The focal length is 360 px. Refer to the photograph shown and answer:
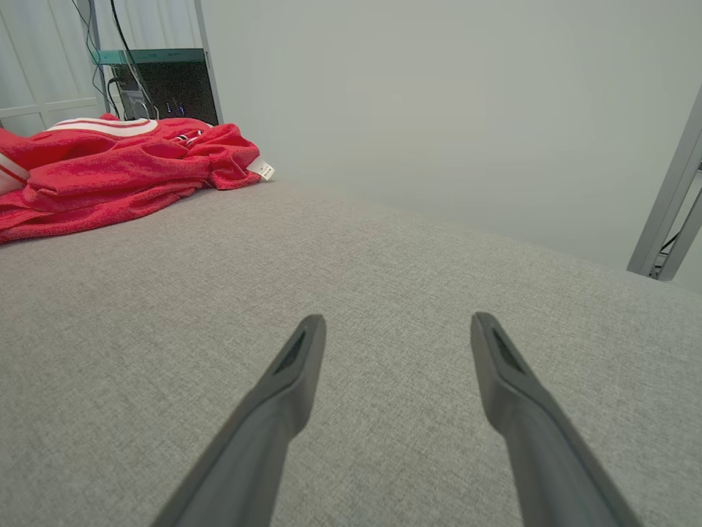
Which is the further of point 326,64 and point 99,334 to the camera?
point 326,64

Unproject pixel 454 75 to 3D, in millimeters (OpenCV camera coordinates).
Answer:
(167, -303, 587)

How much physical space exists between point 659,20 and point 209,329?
0.590m

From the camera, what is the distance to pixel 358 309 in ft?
0.733

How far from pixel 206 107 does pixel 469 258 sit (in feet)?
6.491

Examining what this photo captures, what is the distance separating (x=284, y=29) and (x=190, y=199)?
1.742ft

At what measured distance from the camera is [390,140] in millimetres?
711

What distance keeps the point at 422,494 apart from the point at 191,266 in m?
0.230

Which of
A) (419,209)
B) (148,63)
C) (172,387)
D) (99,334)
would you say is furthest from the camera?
(148,63)

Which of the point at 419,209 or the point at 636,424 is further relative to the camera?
the point at 419,209

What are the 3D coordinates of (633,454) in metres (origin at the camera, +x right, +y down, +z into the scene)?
(0.117, 0.079, 0.129)

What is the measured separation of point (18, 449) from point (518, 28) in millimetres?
661

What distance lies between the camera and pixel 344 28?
688 millimetres

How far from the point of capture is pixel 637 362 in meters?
0.174

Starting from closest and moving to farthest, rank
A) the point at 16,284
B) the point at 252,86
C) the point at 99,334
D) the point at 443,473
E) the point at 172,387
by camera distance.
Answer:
the point at 443,473
the point at 172,387
the point at 99,334
the point at 16,284
the point at 252,86

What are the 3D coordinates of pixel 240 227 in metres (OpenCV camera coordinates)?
(-0.101, -0.032, 0.349)

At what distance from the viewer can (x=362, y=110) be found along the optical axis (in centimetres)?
72.8

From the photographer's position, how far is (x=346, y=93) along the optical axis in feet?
2.417

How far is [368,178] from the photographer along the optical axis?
0.780 metres

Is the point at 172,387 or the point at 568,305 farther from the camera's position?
the point at 568,305

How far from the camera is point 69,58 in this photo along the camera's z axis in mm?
1608

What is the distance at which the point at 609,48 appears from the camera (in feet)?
1.452

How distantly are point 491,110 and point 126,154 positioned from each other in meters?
0.498
